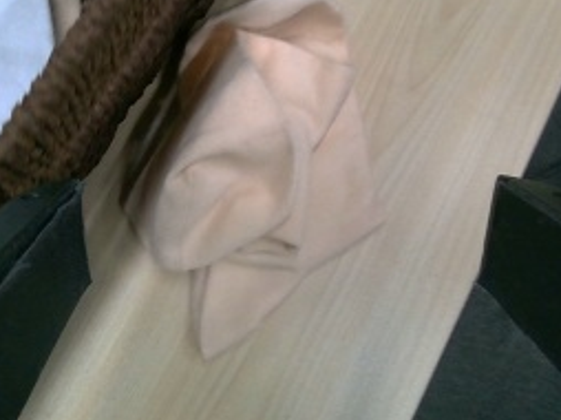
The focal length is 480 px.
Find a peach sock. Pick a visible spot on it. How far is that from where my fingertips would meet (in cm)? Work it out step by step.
Where the fingertips would meet: at (279, 202), depth ≈ 11.4 cm
Peach sock: at (257, 171), depth ≈ 20.8 cm
Ahead = object depth − fingertip depth = 20.8 − 11.4 = 9.4 cm
Right of the fingertips ≈ -0.2 cm
Down from the fingertips ≈ -0.7 cm
Distance = √(ahead² + right² + down²) = √(9.4² + (-0.2)² + (-0.7)²) = 9.4 cm
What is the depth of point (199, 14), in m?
0.20
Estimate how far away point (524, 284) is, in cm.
8.6
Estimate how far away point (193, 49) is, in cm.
19.7
